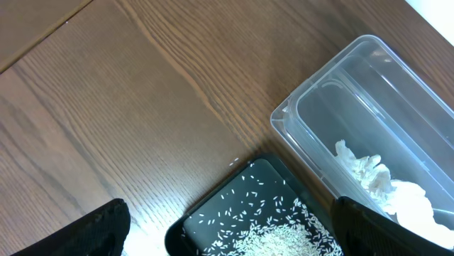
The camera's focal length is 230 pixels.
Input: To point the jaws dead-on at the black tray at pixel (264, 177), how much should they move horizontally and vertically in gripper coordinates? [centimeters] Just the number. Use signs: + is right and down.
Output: +5.3, +14.0
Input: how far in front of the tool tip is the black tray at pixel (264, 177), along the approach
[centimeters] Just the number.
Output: 19.9
